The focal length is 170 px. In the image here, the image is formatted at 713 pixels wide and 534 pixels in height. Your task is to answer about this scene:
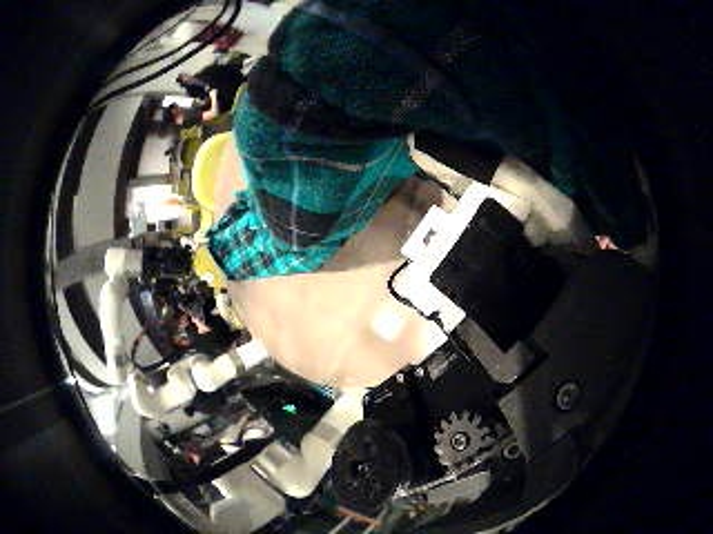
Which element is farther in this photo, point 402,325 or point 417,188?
point 402,325

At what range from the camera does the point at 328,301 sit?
1.005ft

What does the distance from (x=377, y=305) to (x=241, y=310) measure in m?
0.554

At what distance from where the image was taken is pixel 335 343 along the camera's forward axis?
1.035ft

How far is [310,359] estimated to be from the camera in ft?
1.214

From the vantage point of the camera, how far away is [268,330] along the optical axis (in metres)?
0.461

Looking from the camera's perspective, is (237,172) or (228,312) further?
(228,312)

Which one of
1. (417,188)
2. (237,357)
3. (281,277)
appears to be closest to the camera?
(417,188)

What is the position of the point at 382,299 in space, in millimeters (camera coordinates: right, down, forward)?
(46, 55, 247)

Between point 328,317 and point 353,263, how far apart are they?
0.402 feet

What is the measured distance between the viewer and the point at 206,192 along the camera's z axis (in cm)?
63.1

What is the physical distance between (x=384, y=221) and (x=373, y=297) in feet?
0.376

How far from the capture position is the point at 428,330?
215 mm

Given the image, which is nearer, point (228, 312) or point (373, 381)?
point (373, 381)

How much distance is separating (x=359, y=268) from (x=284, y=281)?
0.204 metres

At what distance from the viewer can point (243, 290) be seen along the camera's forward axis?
0.507 metres

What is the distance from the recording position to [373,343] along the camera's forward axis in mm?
268

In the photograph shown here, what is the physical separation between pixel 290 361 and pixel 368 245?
1.349ft

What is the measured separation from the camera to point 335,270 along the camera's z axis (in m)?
0.286

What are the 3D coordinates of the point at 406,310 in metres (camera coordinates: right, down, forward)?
(0.079, 0.068, 0.229)

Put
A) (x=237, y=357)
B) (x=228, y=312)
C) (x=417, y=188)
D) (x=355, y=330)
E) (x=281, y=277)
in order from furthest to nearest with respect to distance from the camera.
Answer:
1. (x=228, y=312)
2. (x=237, y=357)
3. (x=281, y=277)
4. (x=355, y=330)
5. (x=417, y=188)

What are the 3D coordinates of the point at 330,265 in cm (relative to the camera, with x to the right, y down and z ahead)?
(-3.5, 0.6, 29.0)

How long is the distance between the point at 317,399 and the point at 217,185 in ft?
3.069
